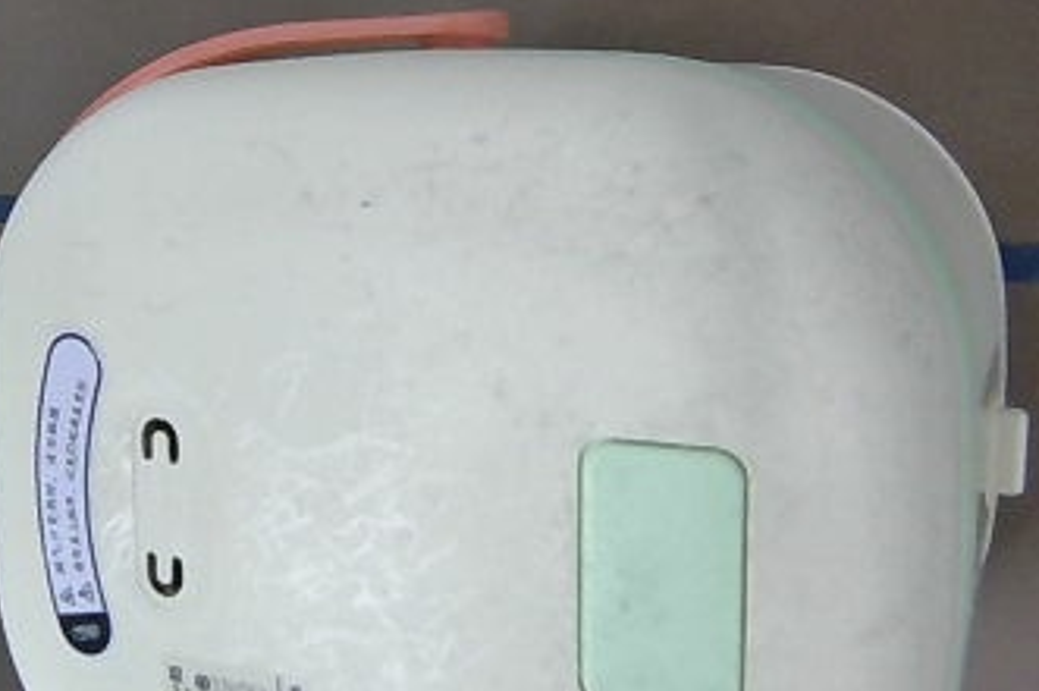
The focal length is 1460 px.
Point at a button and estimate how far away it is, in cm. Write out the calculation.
Position in the image: (660, 504)
Endpoints: (581, 583), (741, 587)
Apparent size = sqrt((741 - 581)^2 + (587 - 583)^2) = 160 px
Actual size: about 2.4 cm
Depth = focal length * actual size / apparent size = 1460 * 2.4 / 160 = 21.9 cm
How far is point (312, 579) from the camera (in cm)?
25.3
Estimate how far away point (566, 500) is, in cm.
22.9
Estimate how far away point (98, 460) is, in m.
0.275
